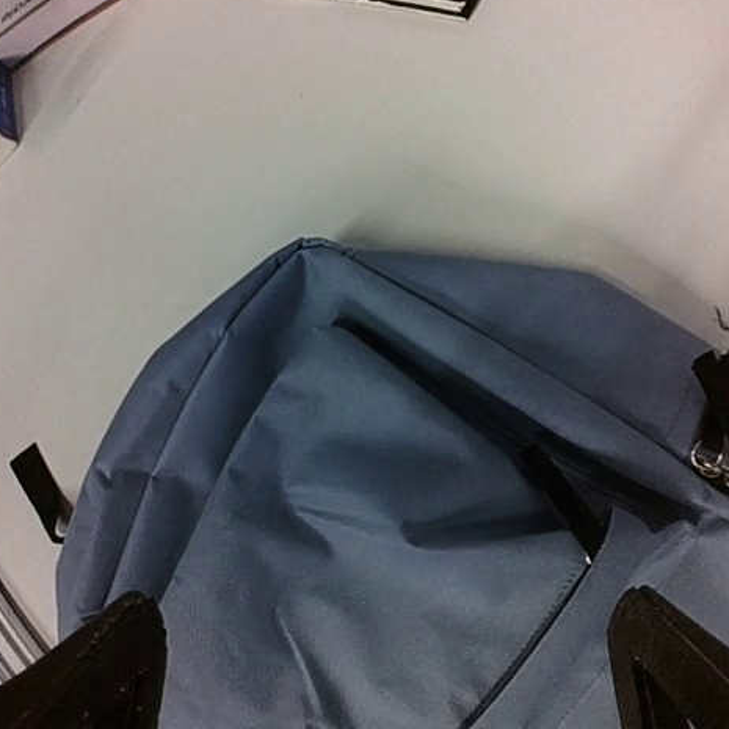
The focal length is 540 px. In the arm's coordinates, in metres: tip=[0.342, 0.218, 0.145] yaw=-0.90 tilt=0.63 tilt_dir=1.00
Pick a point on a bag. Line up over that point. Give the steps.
Bag: at (420, 508)
Where the gripper would land: (462, 525)
Offset right in the image ~ -0.016 m
Offset up in the image ~ 0.007 m
Image right, in the arm's axes = (cos(yaw), sin(yaw)) = (cos(-0.90), sin(-0.90)) = (0.622, -0.783)
Image up, in the arm's axes = (-sin(yaw), cos(yaw)) = (0.783, 0.622)
Move = offset right * image right + offset up * image up = -0.016 * (0.622, -0.783) + 0.007 * (0.783, 0.622) = (-0.004, 0.017) m
Target = tip + move = (0.342, 0.218) + (-0.004, 0.017) = (0.338, 0.235) m
Distance to move = sqrt((-0.004)**2 + 0.017**2) = 0.017 m
Already lined up (within 0.02 m)? 0.017 < 0.02, so yes
